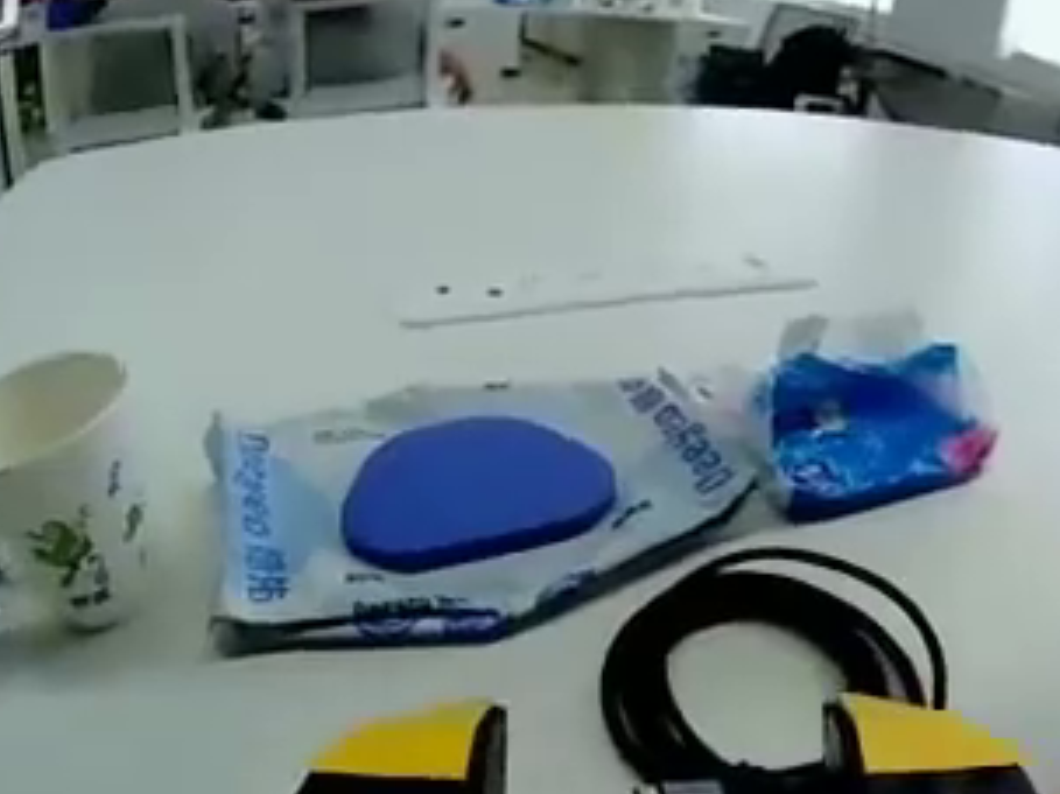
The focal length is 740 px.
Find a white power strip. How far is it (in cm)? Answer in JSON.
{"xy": [449, 302], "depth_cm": 44.5}
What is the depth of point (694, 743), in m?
0.206
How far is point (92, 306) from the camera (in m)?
0.403
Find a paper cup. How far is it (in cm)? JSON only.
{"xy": [61, 463], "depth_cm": 17.5}
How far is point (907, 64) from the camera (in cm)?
244.6
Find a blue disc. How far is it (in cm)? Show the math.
Location: (474, 487)
Edge pixels: (342, 514), (607, 461)
Size in the image = √((607 - 342)² + (514 - 461)²) = 270 px
Real size ≈ 11.0 cm
Depth = focal length × real size / size in the image = 740 × 11.0 / 270 = 30.1 cm
